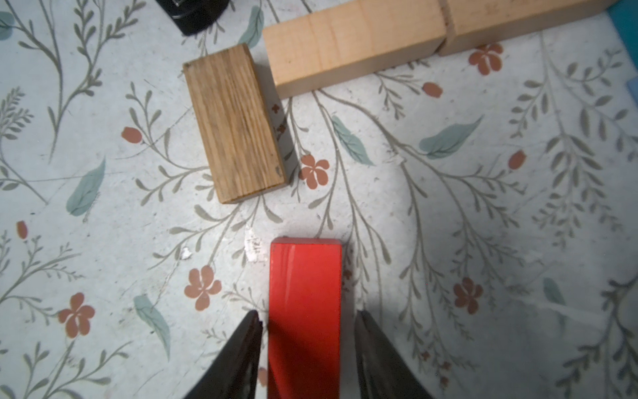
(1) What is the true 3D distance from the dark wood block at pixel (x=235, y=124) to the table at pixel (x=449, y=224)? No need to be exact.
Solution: 4 inches
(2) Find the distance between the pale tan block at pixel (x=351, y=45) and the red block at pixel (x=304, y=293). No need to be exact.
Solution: 4 inches
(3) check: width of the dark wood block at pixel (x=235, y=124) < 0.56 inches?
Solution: no
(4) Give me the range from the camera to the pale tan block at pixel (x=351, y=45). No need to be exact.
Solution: 4 inches
